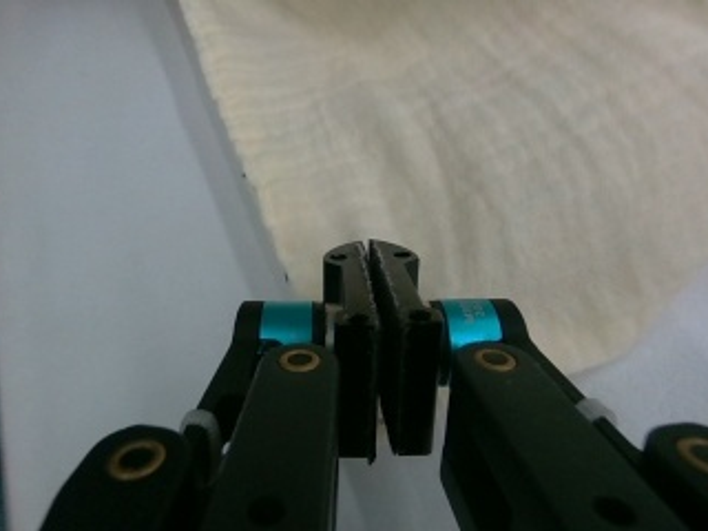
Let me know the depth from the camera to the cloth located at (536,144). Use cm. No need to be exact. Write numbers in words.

Fifteen centimetres

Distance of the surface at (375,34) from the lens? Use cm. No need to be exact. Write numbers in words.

Seventeen centimetres

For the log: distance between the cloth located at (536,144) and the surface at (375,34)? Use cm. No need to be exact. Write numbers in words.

Seven centimetres

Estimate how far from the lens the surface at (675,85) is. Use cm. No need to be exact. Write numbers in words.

Fifteen centimetres

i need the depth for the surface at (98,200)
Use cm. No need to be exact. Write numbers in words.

Fifteen centimetres

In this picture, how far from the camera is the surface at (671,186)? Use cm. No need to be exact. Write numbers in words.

Fourteen centimetres

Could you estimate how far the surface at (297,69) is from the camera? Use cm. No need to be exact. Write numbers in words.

Seventeen centimetres

